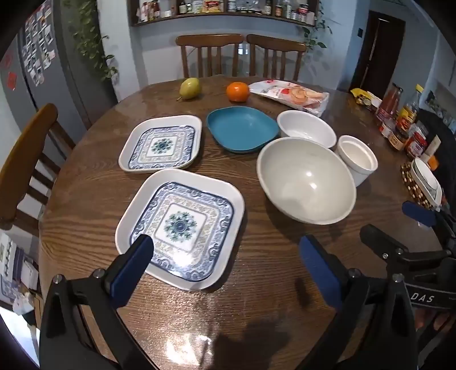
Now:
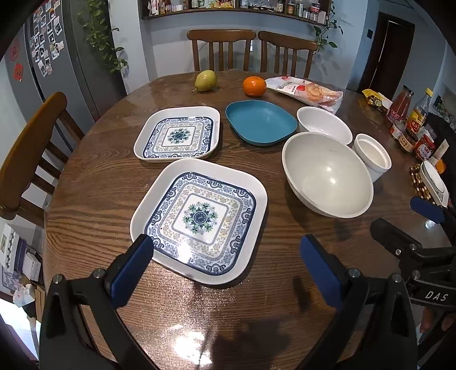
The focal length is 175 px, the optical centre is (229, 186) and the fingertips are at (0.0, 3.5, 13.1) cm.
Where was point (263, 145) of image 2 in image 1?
[244, 152]
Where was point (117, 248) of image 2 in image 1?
[106, 256]
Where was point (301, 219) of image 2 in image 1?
[280, 226]
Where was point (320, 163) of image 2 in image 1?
[300, 168]
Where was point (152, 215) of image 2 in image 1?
[136, 225]
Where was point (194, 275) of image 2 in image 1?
[174, 282]
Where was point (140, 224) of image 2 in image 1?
[124, 234]
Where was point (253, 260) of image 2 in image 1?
[230, 267]
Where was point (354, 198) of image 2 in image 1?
[336, 203]
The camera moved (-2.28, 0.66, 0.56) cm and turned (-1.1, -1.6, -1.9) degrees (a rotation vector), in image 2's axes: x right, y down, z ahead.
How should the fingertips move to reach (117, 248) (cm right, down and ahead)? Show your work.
In image 1: (106, 256)
Lens distortion: too large to triangulate
Depth ≈ 18.3 cm
Right of the camera ≈ -14.4 cm
Down from the camera ≈ 8.0 cm
Offset = (right, down, depth) − fingertips = (-14.4, 8.0, 18.3) − (0.0, 3.5, 13.1) = (-14.4, 4.5, 5.2) cm
If I closed now, would that point be between the fingertips? no
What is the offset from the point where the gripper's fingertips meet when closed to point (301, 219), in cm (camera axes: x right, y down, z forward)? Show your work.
In image 1: (280, 226)
Lens distortion: too large to triangulate
Depth ≈ 21.6 cm
Right of the camera ≈ 9.6 cm
Down from the camera ≈ 4.4 cm
Offset = (right, down, depth) − fingertips = (9.6, 4.4, 21.6) − (0.0, 3.5, 13.1) = (9.6, 0.9, 8.5) cm
If I closed now, would that point be between the fingertips? no
